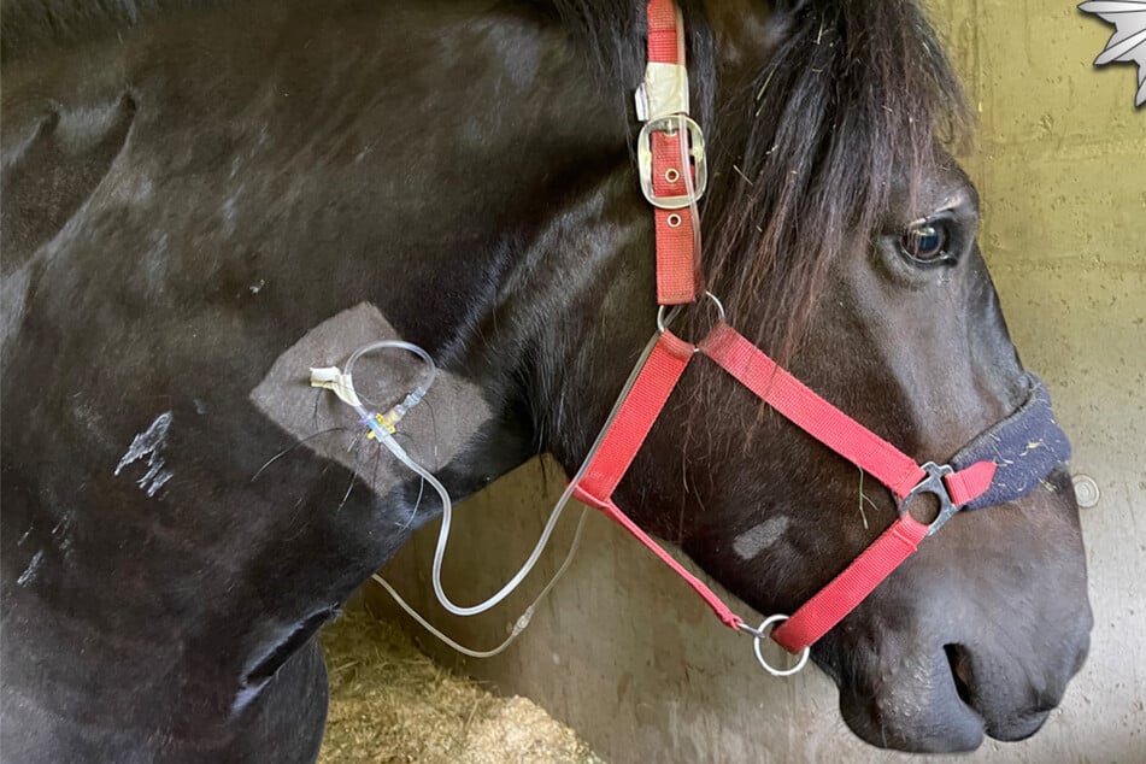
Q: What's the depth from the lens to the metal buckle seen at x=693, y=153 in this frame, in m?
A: 0.678 m
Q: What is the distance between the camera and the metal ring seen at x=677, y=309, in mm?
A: 691 mm
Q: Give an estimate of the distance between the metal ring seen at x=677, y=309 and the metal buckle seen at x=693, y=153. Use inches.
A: 3.8 in
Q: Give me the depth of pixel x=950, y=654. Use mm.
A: 760 mm
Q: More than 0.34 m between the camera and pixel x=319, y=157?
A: yep
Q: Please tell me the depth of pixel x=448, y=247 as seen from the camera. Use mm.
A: 699 mm
